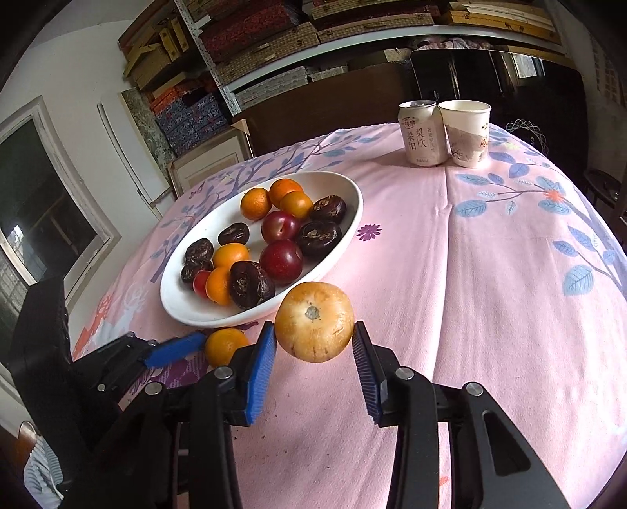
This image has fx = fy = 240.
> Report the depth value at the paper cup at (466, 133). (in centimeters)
~22.0 centimeters
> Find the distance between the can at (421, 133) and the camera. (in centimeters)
~26.0 centimeters
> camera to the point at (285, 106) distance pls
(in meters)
~0.975 meters
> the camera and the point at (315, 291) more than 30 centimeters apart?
No
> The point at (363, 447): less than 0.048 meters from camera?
No
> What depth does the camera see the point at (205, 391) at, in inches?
~2.6 inches
